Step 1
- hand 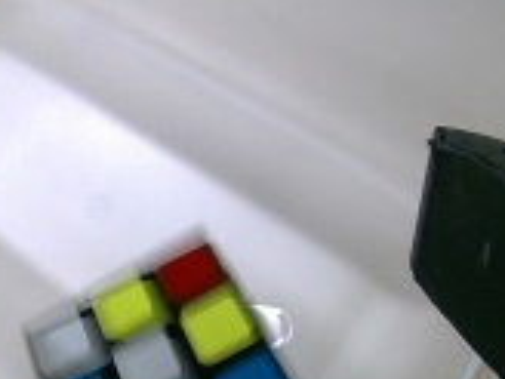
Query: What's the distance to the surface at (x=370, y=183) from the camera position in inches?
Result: 10.7
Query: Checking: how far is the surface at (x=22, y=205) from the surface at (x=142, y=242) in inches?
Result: 2.0
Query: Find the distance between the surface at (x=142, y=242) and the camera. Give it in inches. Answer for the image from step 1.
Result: 10.1
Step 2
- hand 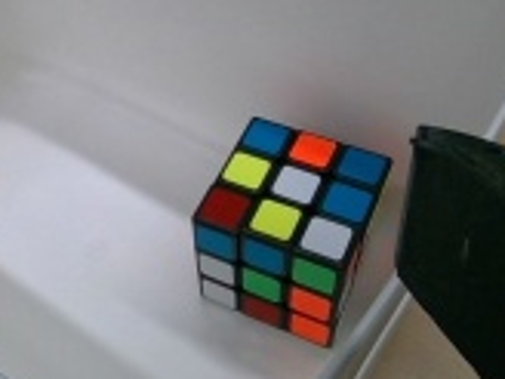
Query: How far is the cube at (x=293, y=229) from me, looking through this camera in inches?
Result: 9.5
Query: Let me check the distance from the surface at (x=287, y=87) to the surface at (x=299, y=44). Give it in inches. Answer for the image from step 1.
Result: 0.9
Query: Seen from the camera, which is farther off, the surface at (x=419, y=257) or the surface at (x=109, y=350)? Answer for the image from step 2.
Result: surface at (x=109, y=350)
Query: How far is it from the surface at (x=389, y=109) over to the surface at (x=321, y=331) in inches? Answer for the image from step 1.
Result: 3.2
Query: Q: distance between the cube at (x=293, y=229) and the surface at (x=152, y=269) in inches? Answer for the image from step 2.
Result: 3.3
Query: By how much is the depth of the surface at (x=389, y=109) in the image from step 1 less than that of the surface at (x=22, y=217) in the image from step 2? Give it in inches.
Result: 2.3
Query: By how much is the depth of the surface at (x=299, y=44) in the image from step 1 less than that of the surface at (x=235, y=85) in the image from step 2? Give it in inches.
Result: 2.0
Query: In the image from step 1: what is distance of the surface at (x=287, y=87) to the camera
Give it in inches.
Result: 10.8
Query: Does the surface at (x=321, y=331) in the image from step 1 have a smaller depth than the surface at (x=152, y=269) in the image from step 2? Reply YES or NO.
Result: YES
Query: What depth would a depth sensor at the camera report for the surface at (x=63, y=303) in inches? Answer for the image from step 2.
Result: 11.3
